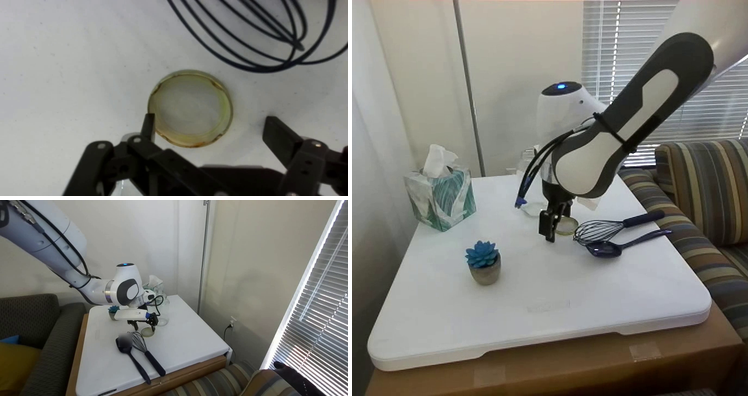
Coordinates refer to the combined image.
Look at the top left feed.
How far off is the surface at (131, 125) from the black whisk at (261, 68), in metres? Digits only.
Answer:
0.116
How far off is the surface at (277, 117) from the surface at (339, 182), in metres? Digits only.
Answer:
0.055
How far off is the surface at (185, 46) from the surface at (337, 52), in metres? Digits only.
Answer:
0.099
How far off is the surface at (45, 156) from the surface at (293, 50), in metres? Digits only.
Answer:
0.251
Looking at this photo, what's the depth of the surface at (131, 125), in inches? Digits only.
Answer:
7.1
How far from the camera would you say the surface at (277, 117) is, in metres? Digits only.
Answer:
0.156
